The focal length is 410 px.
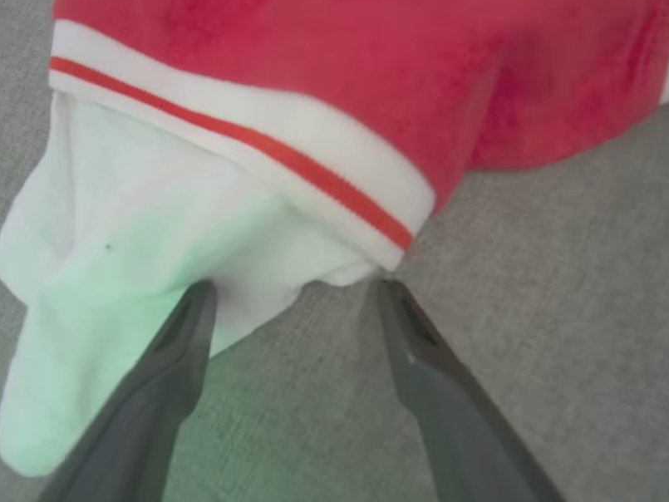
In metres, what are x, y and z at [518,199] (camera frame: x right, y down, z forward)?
(0.048, -0.013, 0.110)

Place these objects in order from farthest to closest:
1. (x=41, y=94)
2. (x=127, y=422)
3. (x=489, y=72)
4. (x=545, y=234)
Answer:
(x=41, y=94) → (x=545, y=234) → (x=489, y=72) → (x=127, y=422)

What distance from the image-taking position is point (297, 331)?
0.111 m

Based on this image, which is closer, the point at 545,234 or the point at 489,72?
the point at 489,72

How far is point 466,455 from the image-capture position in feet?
0.214

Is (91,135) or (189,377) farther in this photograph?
(91,135)

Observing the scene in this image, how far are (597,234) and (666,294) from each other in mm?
22

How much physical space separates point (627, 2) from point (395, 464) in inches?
4.88

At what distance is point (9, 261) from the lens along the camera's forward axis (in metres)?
0.110

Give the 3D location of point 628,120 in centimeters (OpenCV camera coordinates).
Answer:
(7.3, -3.3, 10.4)

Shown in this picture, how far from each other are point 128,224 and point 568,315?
0.361ft

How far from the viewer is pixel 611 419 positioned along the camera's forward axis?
0.102 m

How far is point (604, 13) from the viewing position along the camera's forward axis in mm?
94

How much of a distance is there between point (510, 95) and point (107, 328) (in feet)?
0.379

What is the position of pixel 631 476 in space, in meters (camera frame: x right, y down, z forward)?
(0.072, 0.055, 0.101)

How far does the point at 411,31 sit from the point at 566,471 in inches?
4.28

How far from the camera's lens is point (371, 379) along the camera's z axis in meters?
0.107

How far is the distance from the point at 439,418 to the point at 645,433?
66 mm

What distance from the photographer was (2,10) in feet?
0.504

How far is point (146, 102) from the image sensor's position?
0.329 ft

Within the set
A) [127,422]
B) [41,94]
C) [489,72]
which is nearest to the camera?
[127,422]

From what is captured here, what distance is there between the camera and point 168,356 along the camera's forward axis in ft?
0.246

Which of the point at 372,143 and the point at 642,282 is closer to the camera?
the point at 372,143
